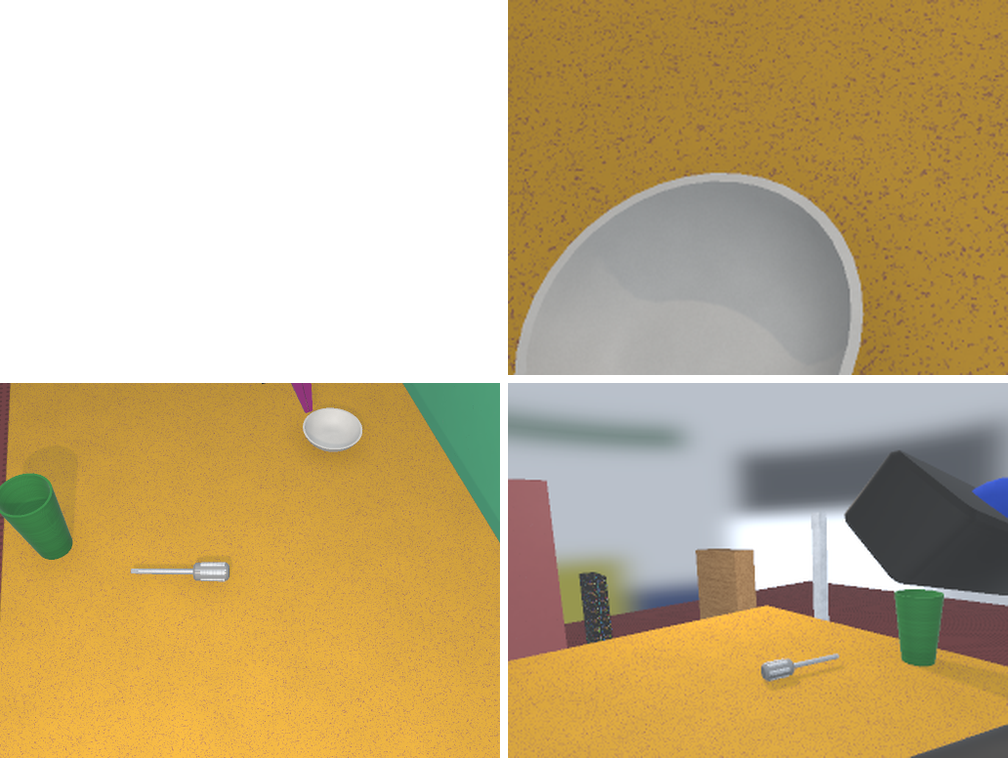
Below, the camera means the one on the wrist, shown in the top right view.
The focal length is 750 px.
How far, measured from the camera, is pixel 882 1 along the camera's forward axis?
28.5 centimetres

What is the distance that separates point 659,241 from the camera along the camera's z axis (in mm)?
231

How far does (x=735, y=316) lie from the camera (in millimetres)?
219

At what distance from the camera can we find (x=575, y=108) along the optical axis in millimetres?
291
